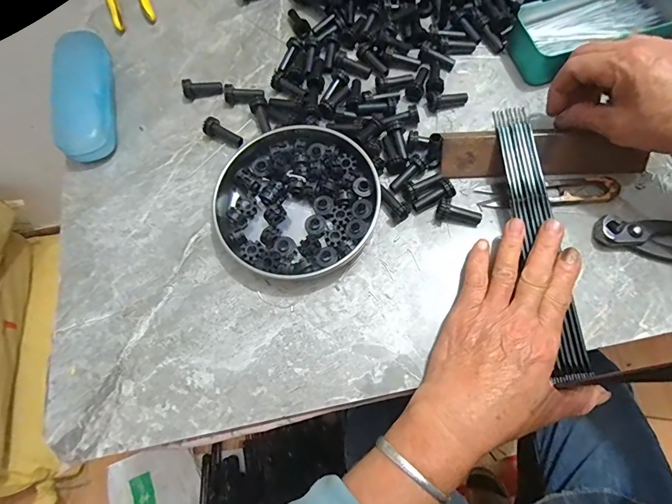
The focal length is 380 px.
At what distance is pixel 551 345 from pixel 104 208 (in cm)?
40.1

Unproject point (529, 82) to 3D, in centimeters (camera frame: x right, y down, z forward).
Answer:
(19.5, -17.0, 37.3)

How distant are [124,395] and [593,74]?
1.423 feet

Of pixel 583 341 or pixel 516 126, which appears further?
pixel 516 126

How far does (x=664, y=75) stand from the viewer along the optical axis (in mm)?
245

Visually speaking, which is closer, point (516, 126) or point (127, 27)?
point (516, 126)

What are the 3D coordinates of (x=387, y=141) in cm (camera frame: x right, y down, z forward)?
(5.0, -10.4, 35.9)

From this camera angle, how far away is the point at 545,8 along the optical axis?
1.225ft

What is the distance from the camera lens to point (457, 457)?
0.236 m

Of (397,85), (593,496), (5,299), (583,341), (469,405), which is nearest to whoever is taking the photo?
(469,405)

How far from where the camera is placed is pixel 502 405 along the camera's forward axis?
0.813ft

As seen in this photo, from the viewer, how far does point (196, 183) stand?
1.232ft

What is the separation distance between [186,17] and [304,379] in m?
0.429

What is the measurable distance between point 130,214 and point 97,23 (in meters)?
0.265

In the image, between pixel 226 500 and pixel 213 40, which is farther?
pixel 226 500

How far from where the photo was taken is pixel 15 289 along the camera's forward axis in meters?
1.022

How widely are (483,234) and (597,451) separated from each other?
0.349 m

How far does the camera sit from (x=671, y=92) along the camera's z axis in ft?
0.798

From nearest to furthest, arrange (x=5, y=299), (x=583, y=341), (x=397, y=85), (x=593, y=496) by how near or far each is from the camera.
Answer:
(x=583, y=341) < (x=397, y=85) < (x=593, y=496) < (x=5, y=299)

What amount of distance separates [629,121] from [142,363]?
16.44 inches

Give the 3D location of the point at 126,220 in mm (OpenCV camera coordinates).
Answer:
(-194, -29, 371)

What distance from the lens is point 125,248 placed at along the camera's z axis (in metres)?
0.361

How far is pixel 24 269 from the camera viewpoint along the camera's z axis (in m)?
1.073
